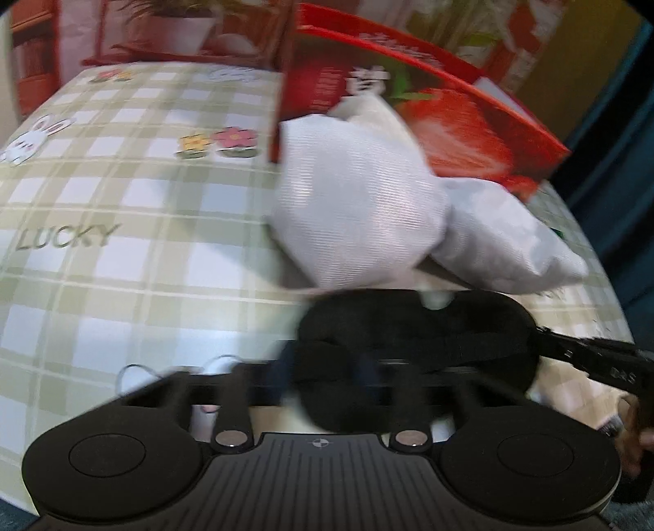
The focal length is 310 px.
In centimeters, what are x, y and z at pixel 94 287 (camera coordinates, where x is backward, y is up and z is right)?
(-14.5, -1.1, -13.7)

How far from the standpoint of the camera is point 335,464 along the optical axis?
0.049 m

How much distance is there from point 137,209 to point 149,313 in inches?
3.31

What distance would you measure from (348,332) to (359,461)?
9.7cm

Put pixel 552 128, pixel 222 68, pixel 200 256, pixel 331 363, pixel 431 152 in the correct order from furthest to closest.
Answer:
pixel 552 128 > pixel 222 68 > pixel 431 152 > pixel 200 256 > pixel 331 363

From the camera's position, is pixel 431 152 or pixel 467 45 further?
pixel 467 45

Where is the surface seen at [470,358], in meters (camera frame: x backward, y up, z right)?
(-0.148, -0.049, 0.083)

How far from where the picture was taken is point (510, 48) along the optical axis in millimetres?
397

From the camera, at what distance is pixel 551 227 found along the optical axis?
36.5 cm

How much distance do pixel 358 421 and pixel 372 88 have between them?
0.218 metres

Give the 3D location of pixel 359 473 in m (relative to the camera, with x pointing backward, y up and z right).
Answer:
(-0.046, -0.038, 0.007)

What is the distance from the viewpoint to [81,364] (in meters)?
0.119

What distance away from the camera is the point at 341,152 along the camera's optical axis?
17.1cm

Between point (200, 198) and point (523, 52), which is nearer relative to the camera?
point (200, 198)

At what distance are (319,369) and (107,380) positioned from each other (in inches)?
4.41

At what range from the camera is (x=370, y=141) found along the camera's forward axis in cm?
17.5

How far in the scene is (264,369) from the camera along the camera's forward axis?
0.099m

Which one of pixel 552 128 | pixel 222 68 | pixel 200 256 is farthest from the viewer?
pixel 552 128

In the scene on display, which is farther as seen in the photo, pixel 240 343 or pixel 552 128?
pixel 552 128

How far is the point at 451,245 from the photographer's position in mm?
189

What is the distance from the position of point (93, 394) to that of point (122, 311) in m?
0.052

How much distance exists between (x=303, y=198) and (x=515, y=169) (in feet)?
0.757

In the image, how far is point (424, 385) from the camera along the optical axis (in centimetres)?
8.3
